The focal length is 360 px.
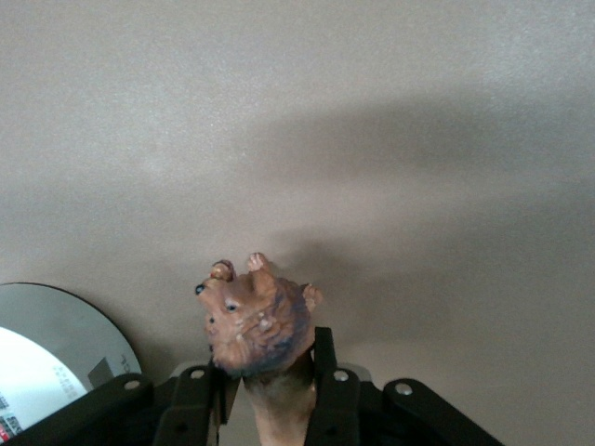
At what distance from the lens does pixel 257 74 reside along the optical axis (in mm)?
155

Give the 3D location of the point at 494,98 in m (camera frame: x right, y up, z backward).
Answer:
(0.082, 0.055, -0.151)

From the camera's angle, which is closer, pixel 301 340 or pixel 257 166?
pixel 301 340

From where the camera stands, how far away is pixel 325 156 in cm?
16.2

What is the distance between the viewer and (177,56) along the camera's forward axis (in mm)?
155

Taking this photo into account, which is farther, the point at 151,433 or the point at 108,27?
the point at 108,27

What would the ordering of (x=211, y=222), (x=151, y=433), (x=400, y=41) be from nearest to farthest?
(x=151, y=433) < (x=400, y=41) < (x=211, y=222)

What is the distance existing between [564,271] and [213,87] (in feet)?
0.601

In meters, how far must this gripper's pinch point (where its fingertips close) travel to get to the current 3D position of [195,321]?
0.052

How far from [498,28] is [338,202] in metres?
0.096

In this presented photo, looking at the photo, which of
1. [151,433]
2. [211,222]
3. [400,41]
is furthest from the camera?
[211,222]

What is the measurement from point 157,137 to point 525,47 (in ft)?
0.530

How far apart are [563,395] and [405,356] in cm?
8.5

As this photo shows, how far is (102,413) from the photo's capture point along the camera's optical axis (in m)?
0.097

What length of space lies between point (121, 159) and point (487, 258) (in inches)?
7.04

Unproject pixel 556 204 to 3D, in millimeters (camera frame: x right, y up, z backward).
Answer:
(116, 10, -161)

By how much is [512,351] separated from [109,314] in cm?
21.1

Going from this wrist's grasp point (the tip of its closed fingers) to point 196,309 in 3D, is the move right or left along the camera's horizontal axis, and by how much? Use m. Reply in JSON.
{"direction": "left", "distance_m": 0.043}

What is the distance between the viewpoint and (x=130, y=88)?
159 mm

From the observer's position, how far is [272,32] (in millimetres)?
150

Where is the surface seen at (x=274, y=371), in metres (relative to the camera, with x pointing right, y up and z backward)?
(-0.008, -0.046, -0.114)

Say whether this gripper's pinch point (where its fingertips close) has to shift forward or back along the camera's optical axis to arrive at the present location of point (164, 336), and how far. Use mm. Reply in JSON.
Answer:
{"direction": "forward", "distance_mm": 28}

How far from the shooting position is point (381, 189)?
0.164m

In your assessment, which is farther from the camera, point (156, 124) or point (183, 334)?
point (183, 334)

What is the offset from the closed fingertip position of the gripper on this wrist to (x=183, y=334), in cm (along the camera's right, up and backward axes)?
(-5.2, 0.5, -2.7)

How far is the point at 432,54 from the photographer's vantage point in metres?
0.148

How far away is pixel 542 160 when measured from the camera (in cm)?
15.7
